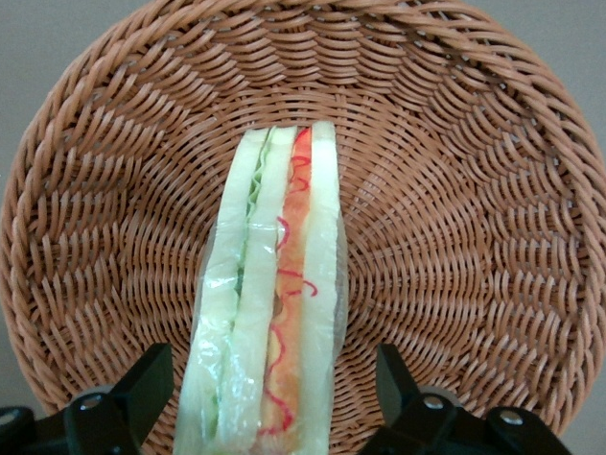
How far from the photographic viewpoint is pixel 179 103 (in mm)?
191

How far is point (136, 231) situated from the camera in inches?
8.44

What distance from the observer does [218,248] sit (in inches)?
5.69

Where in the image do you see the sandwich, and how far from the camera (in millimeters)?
(268,334), 123 millimeters

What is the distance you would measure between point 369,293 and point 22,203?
179 mm

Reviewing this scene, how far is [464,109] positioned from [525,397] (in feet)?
0.494

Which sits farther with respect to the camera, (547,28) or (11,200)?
(547,28)

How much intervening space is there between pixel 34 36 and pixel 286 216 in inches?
7.27

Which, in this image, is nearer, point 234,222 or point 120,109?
point 234,222

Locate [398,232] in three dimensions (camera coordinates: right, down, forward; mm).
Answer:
(53, 3, 208)

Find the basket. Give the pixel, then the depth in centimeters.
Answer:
(454, 239), 20.7 centimeters

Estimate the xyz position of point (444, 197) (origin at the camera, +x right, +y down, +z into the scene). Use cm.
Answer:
(7.8, -1.7, 20.3)

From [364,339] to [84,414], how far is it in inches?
6.17

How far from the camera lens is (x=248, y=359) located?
119 millimetres

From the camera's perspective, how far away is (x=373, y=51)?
172 millimetres

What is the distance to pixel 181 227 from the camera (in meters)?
0.214

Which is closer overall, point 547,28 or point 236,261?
point 236,261

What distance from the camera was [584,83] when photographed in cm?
20.7

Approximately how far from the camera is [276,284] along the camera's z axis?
133 millimetres
